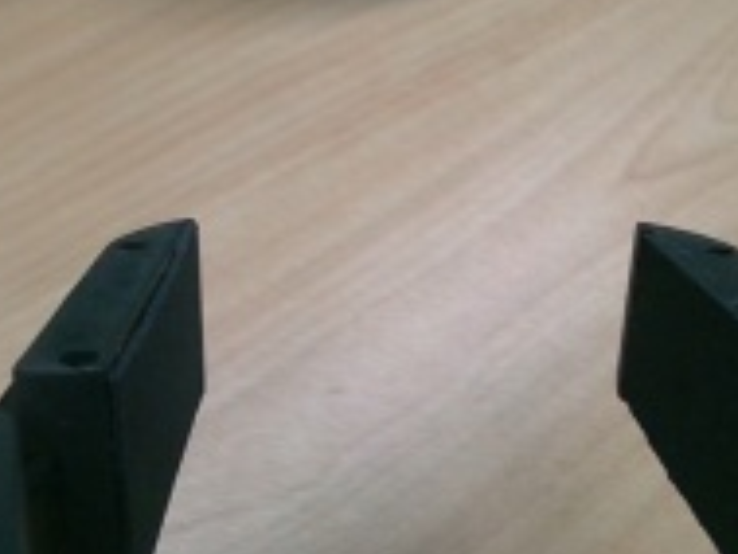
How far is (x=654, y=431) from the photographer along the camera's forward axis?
0.324 feet

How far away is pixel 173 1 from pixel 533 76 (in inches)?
3.92

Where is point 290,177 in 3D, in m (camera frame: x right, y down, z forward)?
(-0.018, -0.022, 0.188)

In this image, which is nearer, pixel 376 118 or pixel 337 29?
pixel 376 118

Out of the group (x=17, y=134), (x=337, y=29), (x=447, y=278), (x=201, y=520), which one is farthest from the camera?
(x=337, y=29)

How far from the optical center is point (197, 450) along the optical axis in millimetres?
148

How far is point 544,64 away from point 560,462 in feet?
0.351

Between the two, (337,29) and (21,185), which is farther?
(337,29)

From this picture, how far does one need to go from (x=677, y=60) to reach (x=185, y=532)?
0.162m

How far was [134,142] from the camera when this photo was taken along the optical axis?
0.194 meters

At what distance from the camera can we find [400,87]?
206mm

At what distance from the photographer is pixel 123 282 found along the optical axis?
8.6 cm

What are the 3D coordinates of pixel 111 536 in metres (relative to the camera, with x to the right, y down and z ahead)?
(-0.023, 0.023, 0.074)

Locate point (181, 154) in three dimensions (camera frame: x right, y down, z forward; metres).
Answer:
(-0.043, -0.028, 0.192)

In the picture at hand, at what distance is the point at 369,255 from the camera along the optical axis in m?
0.175

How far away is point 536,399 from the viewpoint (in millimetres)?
155

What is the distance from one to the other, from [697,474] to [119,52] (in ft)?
0.581

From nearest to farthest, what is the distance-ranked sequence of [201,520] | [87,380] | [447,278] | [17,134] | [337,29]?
[87,380] → [201,520] → [447,278] → [17,134] → [337,29]

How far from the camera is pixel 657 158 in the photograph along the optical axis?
0.193 meters

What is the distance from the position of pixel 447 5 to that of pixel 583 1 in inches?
1.45

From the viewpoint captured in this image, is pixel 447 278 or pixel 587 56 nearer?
pixel 447 278

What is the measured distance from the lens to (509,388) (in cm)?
15.7

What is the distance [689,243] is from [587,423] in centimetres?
6.4
